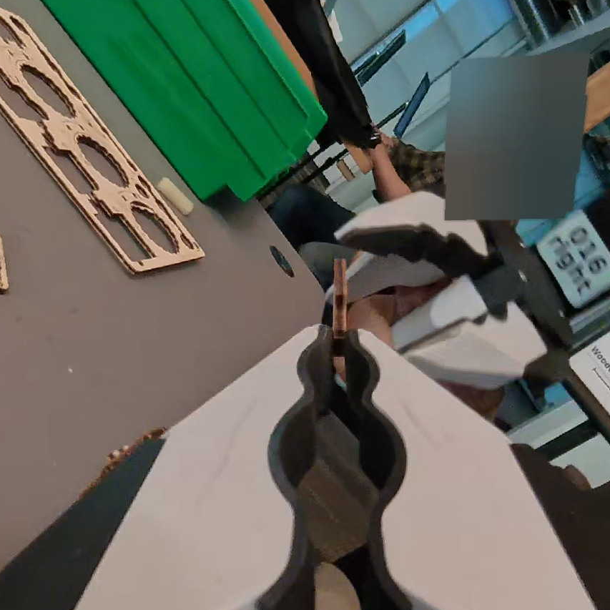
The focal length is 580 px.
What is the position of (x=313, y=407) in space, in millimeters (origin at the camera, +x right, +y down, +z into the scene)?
(2, 20, 102)

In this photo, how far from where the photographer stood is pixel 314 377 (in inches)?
4.57

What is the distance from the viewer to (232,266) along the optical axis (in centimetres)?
42.3

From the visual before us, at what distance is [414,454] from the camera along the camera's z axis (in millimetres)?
89

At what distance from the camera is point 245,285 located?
42.4 cm

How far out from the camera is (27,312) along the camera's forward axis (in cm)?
21.4

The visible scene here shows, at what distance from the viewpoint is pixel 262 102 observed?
0.419 meters

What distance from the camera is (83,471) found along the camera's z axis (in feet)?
0.606

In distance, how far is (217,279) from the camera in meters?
0.385

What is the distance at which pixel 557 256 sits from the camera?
11.31 inches

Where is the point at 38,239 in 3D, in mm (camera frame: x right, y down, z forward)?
(-106, -22, 248)
